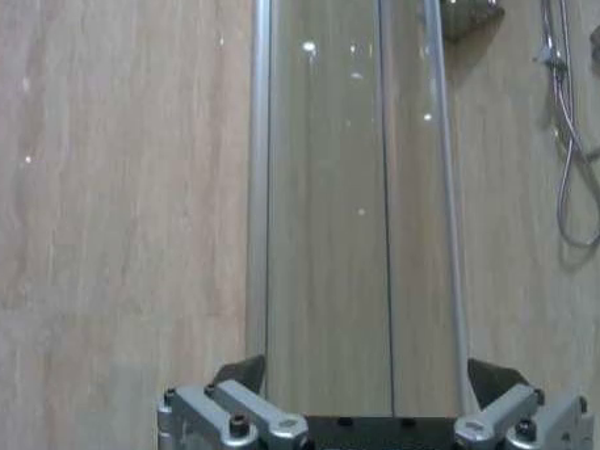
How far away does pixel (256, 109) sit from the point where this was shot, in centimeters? Around 105.2 cm.
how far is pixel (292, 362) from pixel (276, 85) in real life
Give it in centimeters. Around 50.3 cm.
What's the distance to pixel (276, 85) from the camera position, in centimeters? Around 106.1 cm.
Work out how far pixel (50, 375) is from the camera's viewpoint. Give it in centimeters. Around 75.8 cm.
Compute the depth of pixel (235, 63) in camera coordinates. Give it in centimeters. Around 105.6 cm.
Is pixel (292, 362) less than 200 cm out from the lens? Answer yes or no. Yes.
